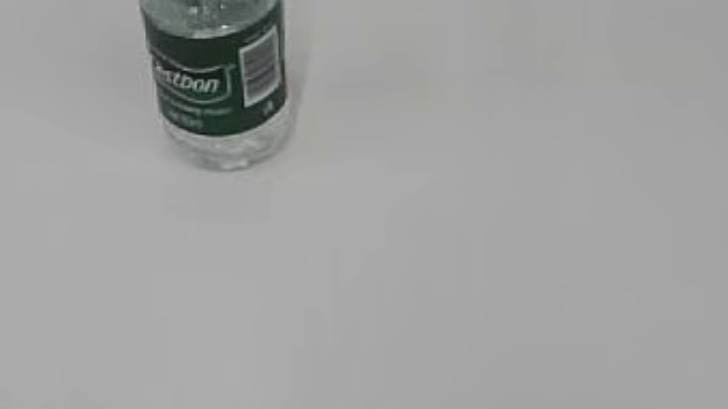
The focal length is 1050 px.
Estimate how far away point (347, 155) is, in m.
0.47
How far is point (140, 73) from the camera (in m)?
0.52
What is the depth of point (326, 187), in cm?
46.4
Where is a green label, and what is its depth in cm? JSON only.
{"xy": [221, 86], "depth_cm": 43.0}
